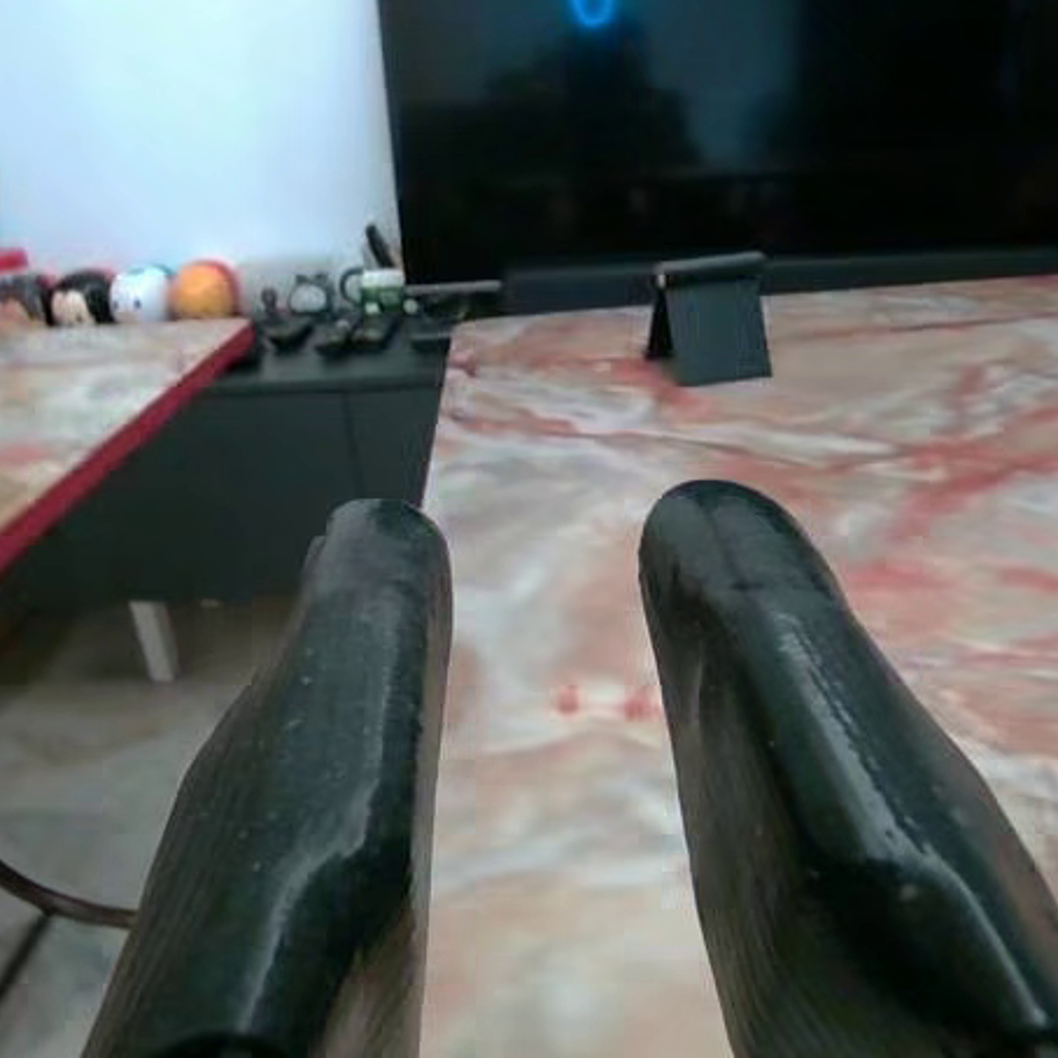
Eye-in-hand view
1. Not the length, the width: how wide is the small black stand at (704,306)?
Just about 7.7cm.
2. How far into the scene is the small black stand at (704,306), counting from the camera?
Maybe 63.2cm.
